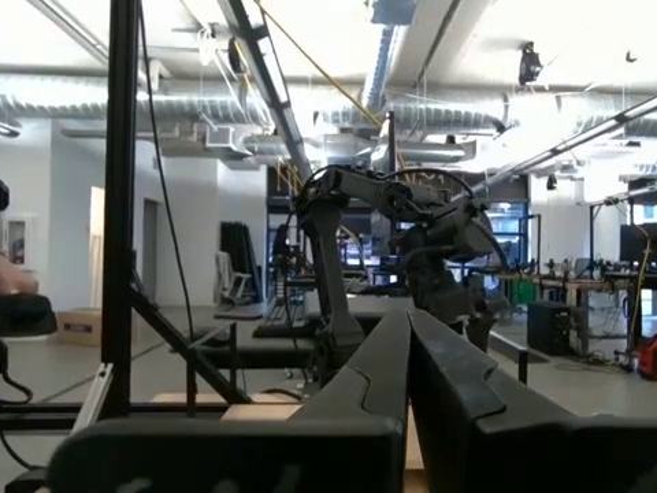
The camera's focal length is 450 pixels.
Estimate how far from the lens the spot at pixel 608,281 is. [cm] 448.5
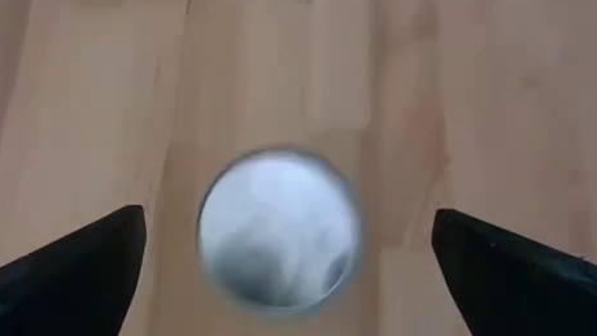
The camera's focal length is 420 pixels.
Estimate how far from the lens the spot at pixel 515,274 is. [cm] 8.4
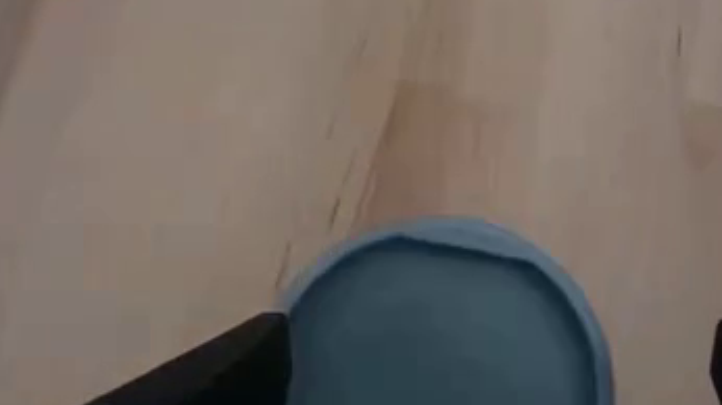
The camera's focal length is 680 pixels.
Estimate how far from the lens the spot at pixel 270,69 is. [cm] 21.7
